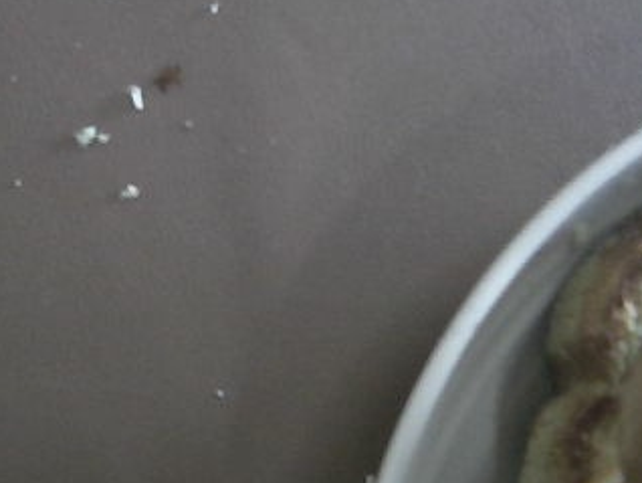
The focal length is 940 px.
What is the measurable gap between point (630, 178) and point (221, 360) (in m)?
0.076

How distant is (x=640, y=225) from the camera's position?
15.0 cm

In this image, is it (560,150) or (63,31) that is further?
(560,150)

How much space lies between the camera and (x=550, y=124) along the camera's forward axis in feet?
0.556

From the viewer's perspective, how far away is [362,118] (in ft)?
0.527

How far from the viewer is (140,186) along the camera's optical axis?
15.1 cm

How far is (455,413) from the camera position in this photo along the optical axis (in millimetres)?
160

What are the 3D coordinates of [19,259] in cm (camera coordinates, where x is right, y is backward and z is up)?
(-4.8, -14.6, -0.3)

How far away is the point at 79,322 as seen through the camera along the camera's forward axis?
0.488ft

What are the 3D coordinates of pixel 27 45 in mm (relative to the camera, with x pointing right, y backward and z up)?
(-46, -147, 31)

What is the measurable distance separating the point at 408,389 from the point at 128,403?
0.157ft

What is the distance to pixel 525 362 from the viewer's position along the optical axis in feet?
0.529

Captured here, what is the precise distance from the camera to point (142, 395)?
15.1cm

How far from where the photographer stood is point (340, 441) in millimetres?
160

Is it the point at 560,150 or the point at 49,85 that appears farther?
the point at 560,150

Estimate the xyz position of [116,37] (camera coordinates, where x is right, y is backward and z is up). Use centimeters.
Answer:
(-3.3, -15.0, 3.3)

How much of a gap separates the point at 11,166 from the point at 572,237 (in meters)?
0.092

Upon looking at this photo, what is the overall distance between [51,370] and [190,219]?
3.3 cm

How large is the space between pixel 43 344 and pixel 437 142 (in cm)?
7.4

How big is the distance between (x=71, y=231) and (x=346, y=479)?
0.204ft
